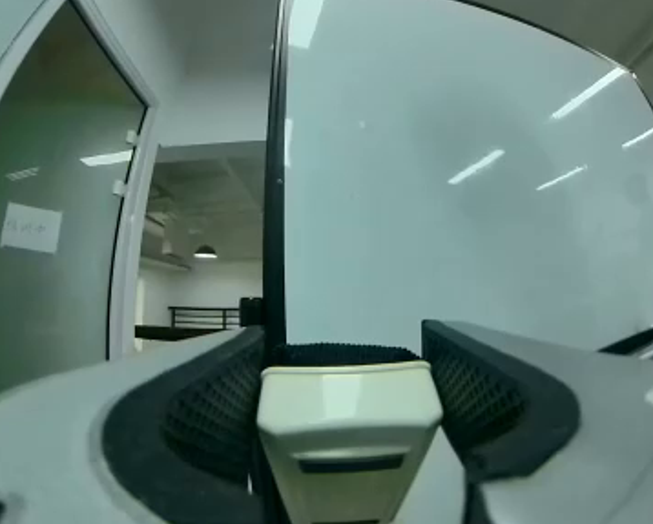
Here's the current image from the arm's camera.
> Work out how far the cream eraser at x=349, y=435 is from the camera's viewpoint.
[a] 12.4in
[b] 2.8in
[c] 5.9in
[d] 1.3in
[b] 2.8in
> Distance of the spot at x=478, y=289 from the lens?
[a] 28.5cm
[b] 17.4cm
[a] 28.5cm
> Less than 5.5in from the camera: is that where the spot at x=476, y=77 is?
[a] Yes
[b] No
[b] No
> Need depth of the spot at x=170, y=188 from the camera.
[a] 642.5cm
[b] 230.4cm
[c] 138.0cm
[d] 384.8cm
[d] 384.8cm
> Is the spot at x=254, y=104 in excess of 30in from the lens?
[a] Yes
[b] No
[a] Yes
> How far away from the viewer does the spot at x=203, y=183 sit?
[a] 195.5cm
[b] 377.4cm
[b] 377.4cm
